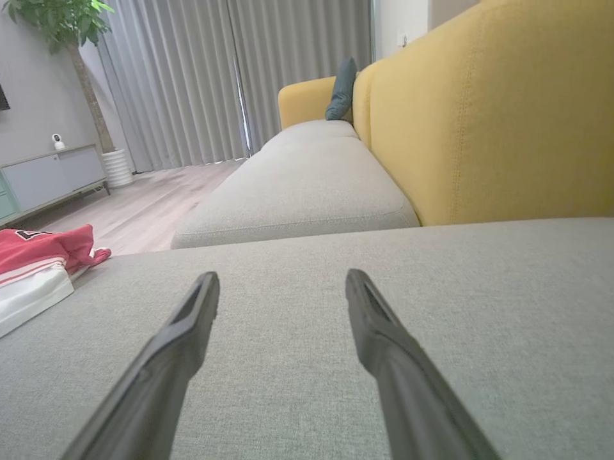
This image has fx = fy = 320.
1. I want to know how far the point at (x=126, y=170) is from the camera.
It's roughly 3.279 m from the lens.
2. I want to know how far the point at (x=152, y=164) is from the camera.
It's roughly 3.969 m from the lens.
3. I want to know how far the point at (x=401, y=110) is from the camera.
It's roughly 0.865 m from the lens.
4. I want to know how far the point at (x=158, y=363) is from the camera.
It's roughly 0.068 m from the lens.
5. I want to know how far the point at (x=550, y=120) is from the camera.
It's roughly 0.512 m from the lens.
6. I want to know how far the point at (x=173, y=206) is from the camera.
It's roughly 2.270 m from the lens.
